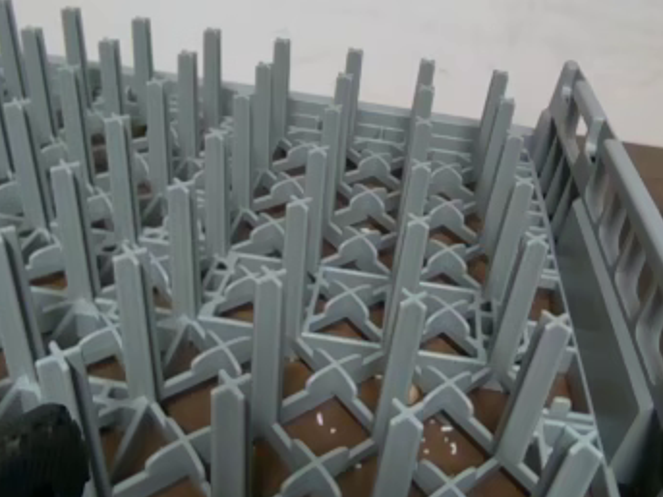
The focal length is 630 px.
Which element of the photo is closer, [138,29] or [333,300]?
[333,300]

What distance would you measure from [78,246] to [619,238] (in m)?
0.265

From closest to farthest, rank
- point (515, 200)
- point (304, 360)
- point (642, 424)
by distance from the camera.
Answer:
point (642, 424), point (304, 360), point (515, 200)

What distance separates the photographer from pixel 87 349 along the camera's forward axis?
0.968 ft

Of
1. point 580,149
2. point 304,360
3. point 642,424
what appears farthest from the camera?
point 580,149

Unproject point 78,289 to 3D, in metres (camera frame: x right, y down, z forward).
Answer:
(-0.125, 0.020, 0.319)

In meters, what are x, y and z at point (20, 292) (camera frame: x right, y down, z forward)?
(-0.122, 0.017, 0.255)

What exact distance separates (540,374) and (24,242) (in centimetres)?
28.0

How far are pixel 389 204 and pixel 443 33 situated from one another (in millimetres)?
215

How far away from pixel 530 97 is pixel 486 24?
8.3 centimetres

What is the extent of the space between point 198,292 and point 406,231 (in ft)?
0.354

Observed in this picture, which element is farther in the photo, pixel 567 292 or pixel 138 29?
pixel 138 29

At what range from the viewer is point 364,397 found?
0.298 m

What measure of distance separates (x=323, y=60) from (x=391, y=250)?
262 millimetres

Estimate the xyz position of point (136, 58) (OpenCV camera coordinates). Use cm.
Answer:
(-14.2, -13.9, 46.1)

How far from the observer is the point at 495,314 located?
34.3 cm

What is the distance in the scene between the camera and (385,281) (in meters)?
0.358

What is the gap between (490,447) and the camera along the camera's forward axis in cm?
28.0

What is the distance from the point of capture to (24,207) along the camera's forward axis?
1.222ft

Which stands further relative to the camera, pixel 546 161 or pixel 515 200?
pixel 546 161

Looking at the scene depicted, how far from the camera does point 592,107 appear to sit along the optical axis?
0.382m

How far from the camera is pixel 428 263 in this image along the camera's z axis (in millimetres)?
372

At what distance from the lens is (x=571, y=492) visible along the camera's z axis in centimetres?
18.8
